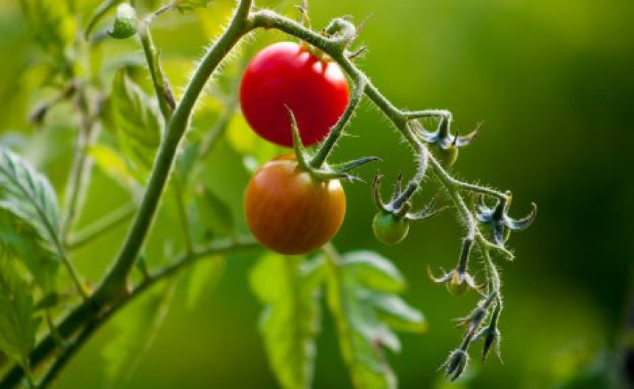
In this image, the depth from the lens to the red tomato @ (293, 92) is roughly 39.6 cm.
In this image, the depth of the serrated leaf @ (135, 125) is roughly 44.5 cm.
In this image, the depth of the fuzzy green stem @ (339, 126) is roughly 38.0 cm.
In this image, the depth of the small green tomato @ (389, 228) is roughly 37.3 cm.
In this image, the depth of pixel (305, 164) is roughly 38.9 cm.
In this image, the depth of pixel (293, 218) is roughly 39.1 cm.
